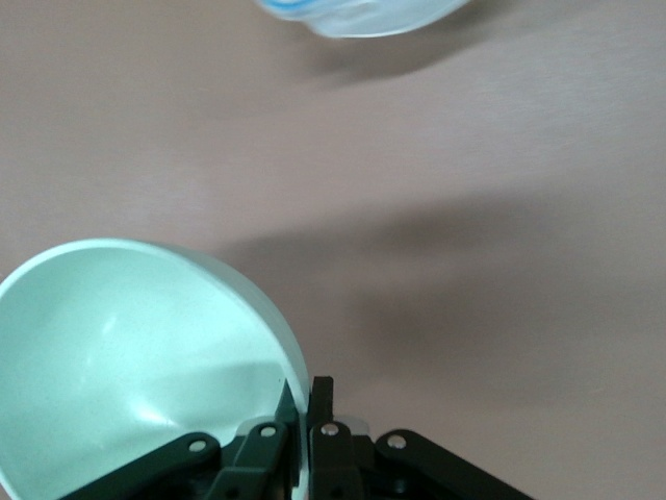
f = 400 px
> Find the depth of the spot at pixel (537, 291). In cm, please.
About 23.2 centimetres.
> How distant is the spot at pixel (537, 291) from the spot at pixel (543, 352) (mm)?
About 37 millimetres.
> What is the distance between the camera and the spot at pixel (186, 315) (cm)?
About 18.4 centimetres.
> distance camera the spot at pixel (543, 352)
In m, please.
About 0.236 metres.
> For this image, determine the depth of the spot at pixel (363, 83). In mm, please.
About 241 millimetres.
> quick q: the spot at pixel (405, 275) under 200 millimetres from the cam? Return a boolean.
False
